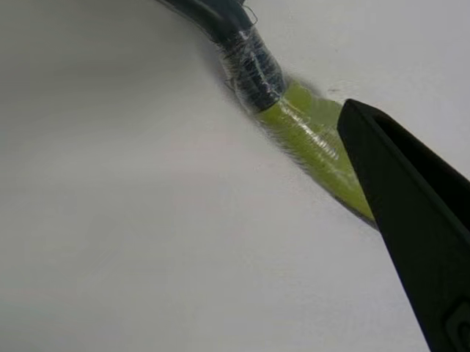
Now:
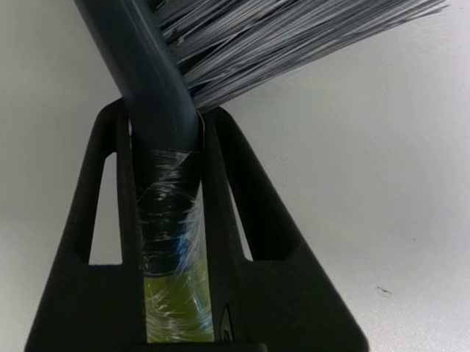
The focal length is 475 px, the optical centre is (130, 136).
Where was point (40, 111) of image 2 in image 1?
[79, 78]
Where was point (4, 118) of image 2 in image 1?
[59, 92]
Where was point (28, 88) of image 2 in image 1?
[66, 68]
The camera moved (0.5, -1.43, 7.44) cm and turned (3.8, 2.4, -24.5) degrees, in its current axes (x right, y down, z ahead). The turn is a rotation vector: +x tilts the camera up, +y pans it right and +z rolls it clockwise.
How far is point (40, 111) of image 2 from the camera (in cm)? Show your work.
Match in image 1: (79, 78)
Lens distortion: small
With the camera's turn undone = (79, 78) rotated by (-3.8, -2.4, 24.5) degrees = (82, 89)
Disparity in x = 82 - 40 = 42 px
Pixels from centre = 82 - 130 = -48 px
Depth = (focal length * move right - pixels from centre * move ahead) / disparity = (475 * 0.5 - (-48) * 7.44) / 42 = (237.5 - (-357.12)) / 42 = 594.62 / 42 = 14.2 cm
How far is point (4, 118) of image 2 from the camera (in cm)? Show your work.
Match in image 1: (59, 92)
Lens distortion: small
With the camera's turn undone = (59, 92) rotated by (-3.8, -2.4, 24.5) degrees = (58, 93)
Disparity in x = 58 - 4 = 54 px
Pixels from centre = 58 - 130 = -72 px
Depth = (focal length * move right - pixels from centre * move ahead) / disparity = (475 * 0.5 - (-72) * 7.44) / 54 = (237.5 - (-535.68)) / 54 = 773.18 / 54 = 14.3 cm
